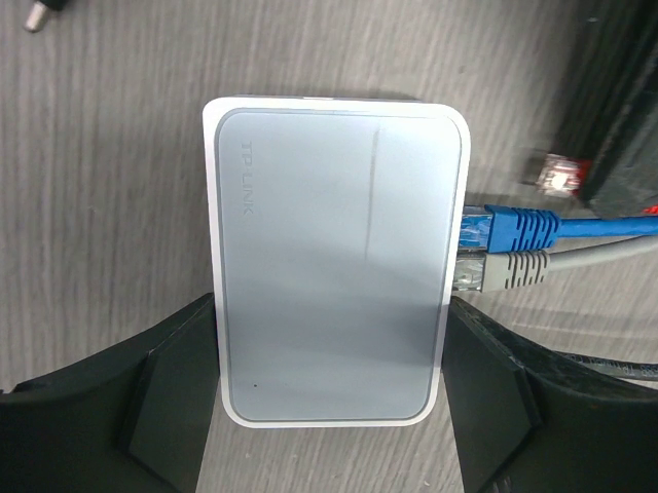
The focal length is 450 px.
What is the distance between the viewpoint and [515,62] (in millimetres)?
134

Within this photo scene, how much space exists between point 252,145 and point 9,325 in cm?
10.7

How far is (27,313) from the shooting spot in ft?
0.48

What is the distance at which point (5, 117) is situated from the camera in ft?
0.41

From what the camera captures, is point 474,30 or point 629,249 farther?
point 629,249

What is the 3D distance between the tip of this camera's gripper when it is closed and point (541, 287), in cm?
8.0

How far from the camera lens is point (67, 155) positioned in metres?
0.13

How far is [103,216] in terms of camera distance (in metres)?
0.14

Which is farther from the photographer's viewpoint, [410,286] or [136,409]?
[410,286]

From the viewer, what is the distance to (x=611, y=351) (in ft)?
0.58

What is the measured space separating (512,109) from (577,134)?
0.03m

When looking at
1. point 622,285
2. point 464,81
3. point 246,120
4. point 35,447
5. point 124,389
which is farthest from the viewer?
point 622,285

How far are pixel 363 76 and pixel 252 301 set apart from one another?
0.07 meters

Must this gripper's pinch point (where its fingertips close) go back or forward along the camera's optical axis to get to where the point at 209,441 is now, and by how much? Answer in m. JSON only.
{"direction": "forward", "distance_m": 0.024}

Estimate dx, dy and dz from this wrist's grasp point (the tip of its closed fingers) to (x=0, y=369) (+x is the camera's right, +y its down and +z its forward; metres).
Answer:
(-0.113, 0.024, 0.005)

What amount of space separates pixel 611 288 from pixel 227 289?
0.14 metres

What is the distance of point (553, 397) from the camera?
67 mm

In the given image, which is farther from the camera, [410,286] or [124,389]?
[410,286]

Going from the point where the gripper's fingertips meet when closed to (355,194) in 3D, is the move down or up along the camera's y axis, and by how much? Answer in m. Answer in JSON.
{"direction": "up", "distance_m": 0.033}

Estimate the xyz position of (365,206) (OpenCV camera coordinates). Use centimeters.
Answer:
(1.0, -1.1, 12.1)

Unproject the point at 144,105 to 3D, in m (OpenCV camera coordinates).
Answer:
(-0.053, -0.041, 0.129)

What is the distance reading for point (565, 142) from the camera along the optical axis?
0.14 meters

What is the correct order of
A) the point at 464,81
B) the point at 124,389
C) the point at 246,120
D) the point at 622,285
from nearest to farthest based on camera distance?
the point at 124,389
the point at 246,120
the point at 464,81
the point at 622,285

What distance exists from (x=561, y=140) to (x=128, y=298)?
0.15 meters

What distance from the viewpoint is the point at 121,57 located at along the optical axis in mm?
124

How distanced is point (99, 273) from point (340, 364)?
0.274 ft

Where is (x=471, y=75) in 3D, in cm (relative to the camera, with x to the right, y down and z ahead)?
(4.3, -5.2, 13.4)
